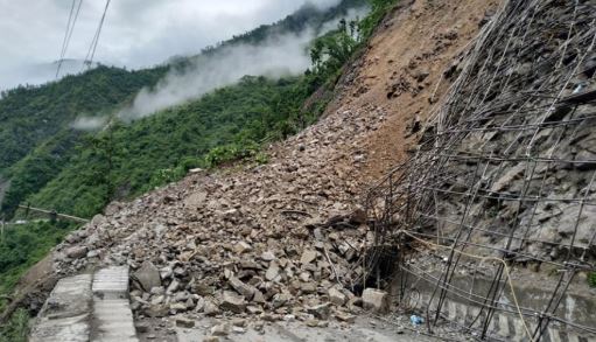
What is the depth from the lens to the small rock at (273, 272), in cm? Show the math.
Edges: (277, 263), (268, 280)
True span parallel to the image plane ~ 22.8 cm
Apparent span = sqrt((277 - 268)**2 + (280 - 263)**2) = 19 px
Focal length ~ 510 px
Distance = focal length * true span / apparent span = 510 * 22.8 / 19 = 612.0 cm
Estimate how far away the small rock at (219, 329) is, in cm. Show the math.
Edges: (210, 330), (229, 330)
True span parallel to the image plane ~ 18.1 cm
Apparent span = 229 - 210 = 19 px
Distance = focal length * true span / apparent span = 510 * 18.1 / 19 = 485.8 cm
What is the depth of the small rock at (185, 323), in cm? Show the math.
Edges: (175, 321), (195, 324)
True span parallel to the image plane ~ 19.6 cm
Apparent span = sqrt((195 - 175)**2 + (324 - 321)**2) = 20 px
Distance = focal length * true span / apparent span = 510 * 19.6 / 20 = 499.8 cm
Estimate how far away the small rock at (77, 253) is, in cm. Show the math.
Edges: (66, 253), (88, 251)
True span parallel to the image plane ~ 28.8 cm
Apparent span = sqrt((88 - 66)**2 + (253 - 251)**2) = 22 px
Distance = focal length * true span / apparent span = 510 * 28.8 / 22 = 667.6 cm
